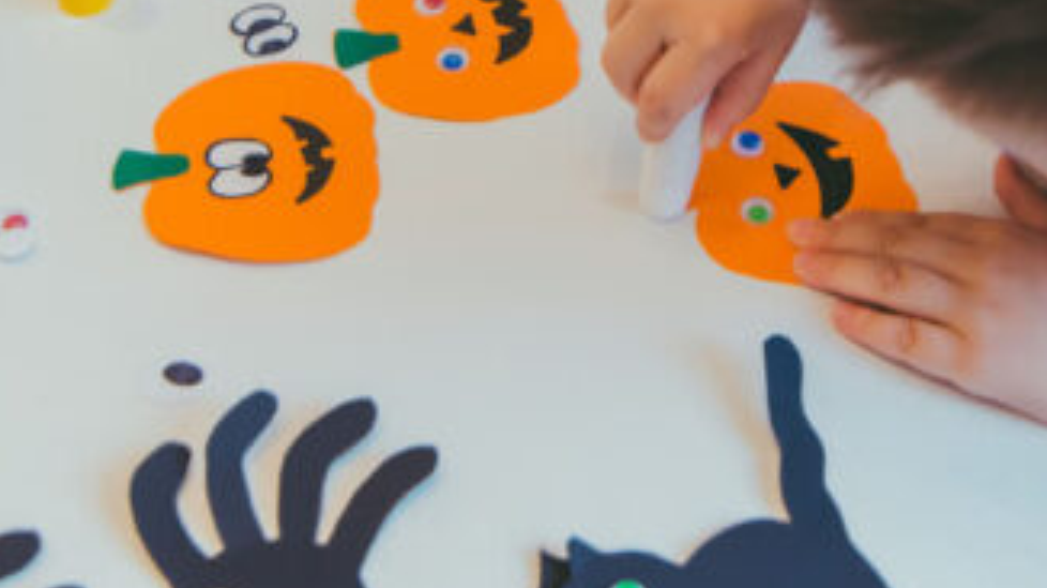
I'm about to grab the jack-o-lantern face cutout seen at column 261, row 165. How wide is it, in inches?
I'd estimate 3.2 in.
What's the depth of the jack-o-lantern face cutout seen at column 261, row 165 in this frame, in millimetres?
645 mm.
